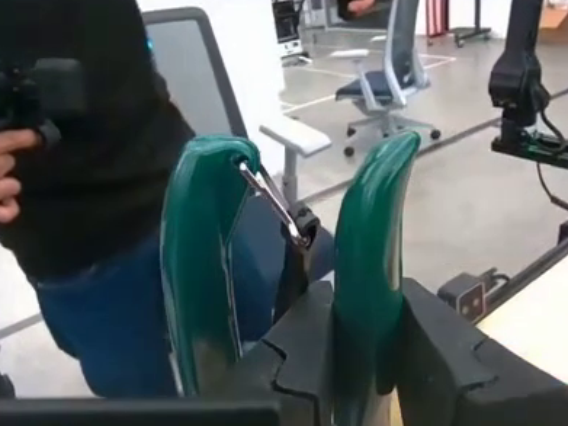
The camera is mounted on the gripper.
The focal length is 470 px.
(1) Does the camera see the surface at (114,131) from a shorter distance than the surface at (371,272)?
a) No
b) Yes
Solution: a
(2) Measure how much further back the surface at (564,47) is relative to the surface at (224,130).
a) 1.7 m
b) 3.3 m
c) 0.8 m
d) 0.4 m
Solution: b
(3) Depth to the surface at (196,345), please. Round it.
Solution: 0.1 m
(4) Is the surface at (381,108) less than 1 m out from the lens?
a) Yes
b) No
Solution: b
(5) Along the viewing direction, how far away is the surface at (355,92)?
a) 3.0 m
b) 5.4 m
Solution: a
(6) Please estimate how far the surface at (196,345) lies from the surface at (114,131).
a) 0.6 m
b) 1.7 m
c) 3.0 m
d) 1.0 m
Solution: a
